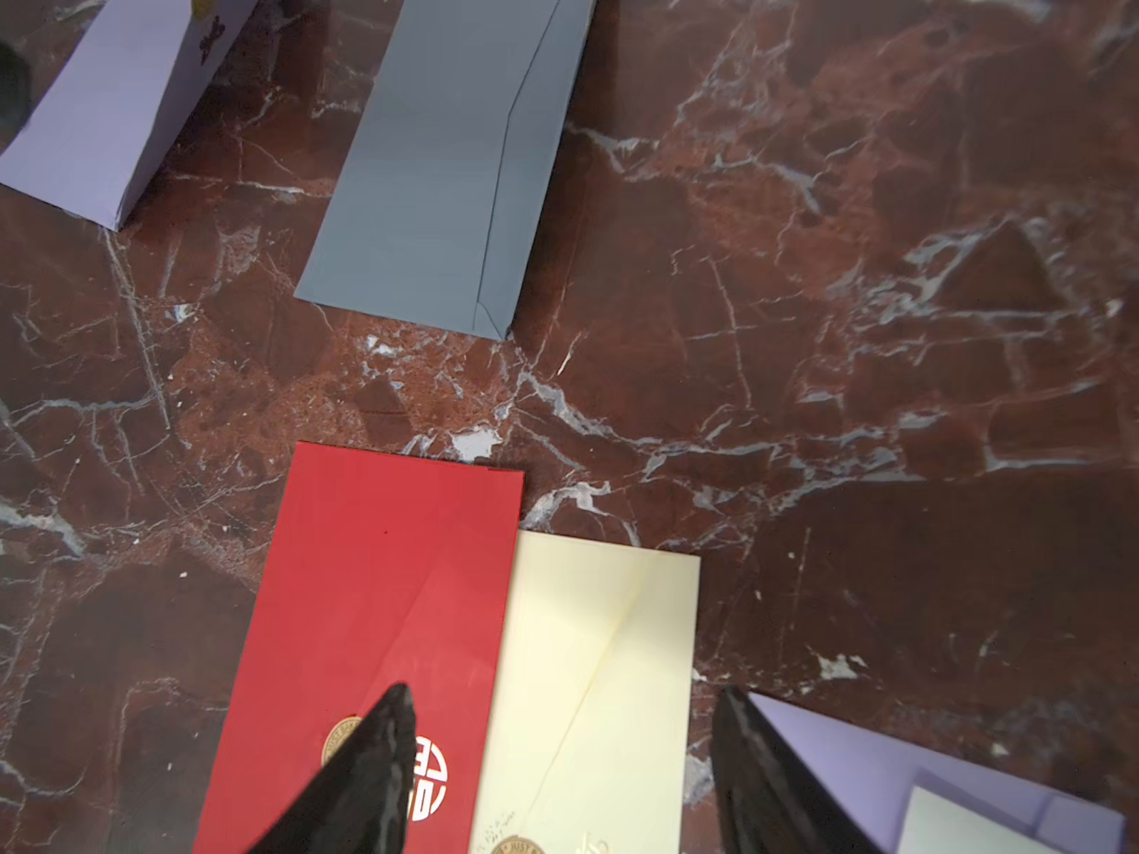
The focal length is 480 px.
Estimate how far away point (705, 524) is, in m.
0.187
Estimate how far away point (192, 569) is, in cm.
21.4
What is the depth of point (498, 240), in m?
0.227
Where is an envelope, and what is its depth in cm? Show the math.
Position in the image: (582, 778)
Edge pixels: (495, 692), (688, 715)
Size in pixels = sqrt((688 - 495)**2 + (715 - 692)**2) = 194 px
Actual size ~ 7.2 cm
Depth = focal length * actual size / size in pixels = 480 * 7.2 / 194 = 17.8 cm
